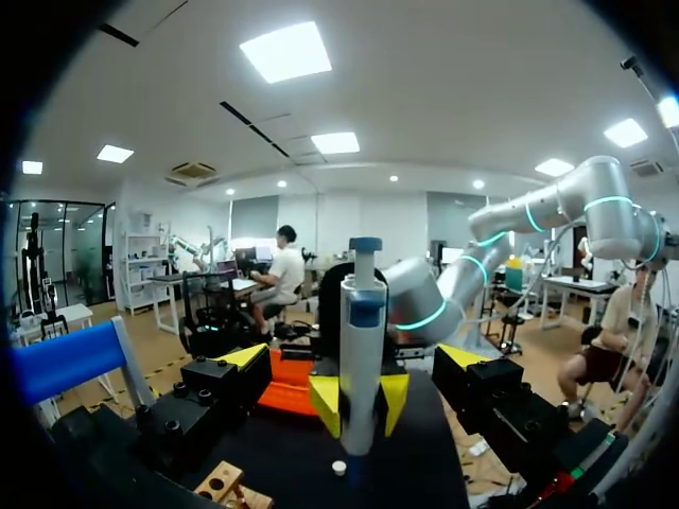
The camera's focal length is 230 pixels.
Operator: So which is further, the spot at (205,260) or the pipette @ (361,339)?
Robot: the spot at (205,260)
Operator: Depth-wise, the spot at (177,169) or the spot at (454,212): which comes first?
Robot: the spot at (177,169)
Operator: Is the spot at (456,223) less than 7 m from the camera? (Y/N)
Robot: Y
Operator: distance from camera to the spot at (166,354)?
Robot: approximately 1.72 m
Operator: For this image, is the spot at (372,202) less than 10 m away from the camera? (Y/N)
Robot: Y
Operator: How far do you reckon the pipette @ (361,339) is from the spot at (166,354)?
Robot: approximately 2.78 m
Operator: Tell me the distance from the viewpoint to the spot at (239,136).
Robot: approximately 2.36 m
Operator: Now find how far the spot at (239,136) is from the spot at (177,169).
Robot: approximately 1.69 m
